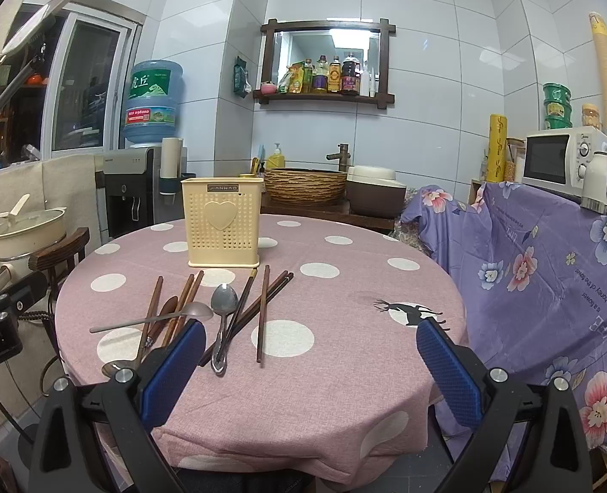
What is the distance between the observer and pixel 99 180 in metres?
0.926

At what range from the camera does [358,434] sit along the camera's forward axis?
0.175 meters

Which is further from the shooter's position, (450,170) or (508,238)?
(450,170)

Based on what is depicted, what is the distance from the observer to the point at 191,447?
0.146 metres

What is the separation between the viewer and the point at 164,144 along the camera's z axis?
35.20 inches

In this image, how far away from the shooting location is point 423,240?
89.6 cm

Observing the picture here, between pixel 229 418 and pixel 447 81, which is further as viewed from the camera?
pixel 447 81

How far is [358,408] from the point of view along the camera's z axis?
193mm

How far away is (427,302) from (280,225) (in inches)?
19.80

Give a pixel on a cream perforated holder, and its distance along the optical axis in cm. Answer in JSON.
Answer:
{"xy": [222, 222], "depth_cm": 43.5}

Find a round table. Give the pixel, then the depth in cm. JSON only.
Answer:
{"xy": [352, 396], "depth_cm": 20.8}

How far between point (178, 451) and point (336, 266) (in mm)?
416

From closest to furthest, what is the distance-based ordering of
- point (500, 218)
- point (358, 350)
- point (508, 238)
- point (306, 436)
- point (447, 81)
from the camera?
point (306, 436)
point (358, 350)
point (508, 238)
point (500, 218)
point (447, 81)

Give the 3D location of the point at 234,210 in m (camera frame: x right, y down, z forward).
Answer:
(-0.118, -0.060, 0.431)

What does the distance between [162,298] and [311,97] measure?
1285 mm

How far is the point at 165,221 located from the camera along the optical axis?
105.9 cm

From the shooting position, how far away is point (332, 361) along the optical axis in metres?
0.254

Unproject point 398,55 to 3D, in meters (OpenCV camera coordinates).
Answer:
(0.523, -1.072, 1.104)

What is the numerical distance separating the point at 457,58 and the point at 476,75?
0.154 meters
